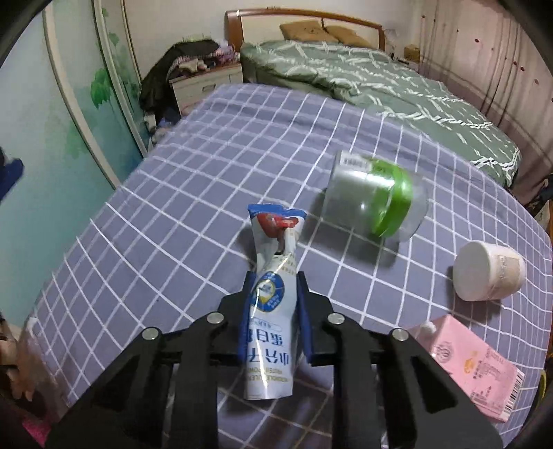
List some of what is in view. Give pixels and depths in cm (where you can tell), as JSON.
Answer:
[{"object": "green band", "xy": [376, 200]}, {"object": "white tub", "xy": [486, 273]}, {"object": "checked purple tablecloth", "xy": [207, 172], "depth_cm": 19.8}, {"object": "pink carton", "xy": [474, 365]}]

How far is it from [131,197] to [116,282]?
95mm

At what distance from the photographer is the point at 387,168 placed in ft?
0.418

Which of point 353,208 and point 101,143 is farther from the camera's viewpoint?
point 101,143

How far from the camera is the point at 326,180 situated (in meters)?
0.186

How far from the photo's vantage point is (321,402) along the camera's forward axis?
90 mm

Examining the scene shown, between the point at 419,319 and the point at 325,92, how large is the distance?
38.53 inches

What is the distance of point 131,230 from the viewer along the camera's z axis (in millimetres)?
161

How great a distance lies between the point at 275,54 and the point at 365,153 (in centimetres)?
156.7

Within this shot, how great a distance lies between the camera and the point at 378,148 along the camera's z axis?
0.210m

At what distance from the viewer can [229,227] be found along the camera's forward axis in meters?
0.160

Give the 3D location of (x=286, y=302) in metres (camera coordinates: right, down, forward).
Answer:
(0.005, 0.035, 0.095)

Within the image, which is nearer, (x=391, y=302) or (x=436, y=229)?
(x=391, y=302)

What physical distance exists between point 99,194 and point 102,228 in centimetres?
63.6

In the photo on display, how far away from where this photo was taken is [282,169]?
19.6 cm

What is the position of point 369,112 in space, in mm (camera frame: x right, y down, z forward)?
(123, -147, 225)

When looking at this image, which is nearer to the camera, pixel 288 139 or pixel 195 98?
pixel 288 139

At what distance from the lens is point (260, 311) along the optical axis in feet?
0.288
